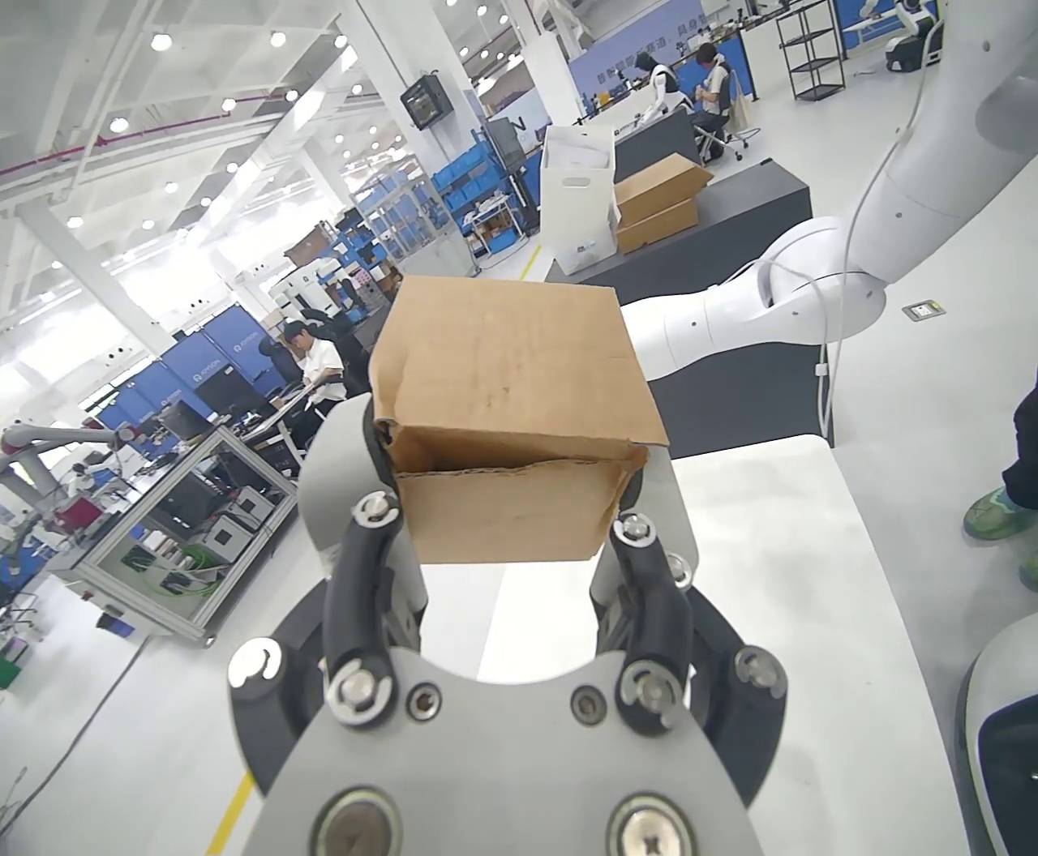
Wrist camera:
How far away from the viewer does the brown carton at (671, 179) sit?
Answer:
38.1 inches
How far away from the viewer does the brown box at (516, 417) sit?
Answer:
4.0 inches
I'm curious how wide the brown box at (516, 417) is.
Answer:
3.0 inches
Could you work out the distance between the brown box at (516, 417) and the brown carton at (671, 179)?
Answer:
45.7 inches
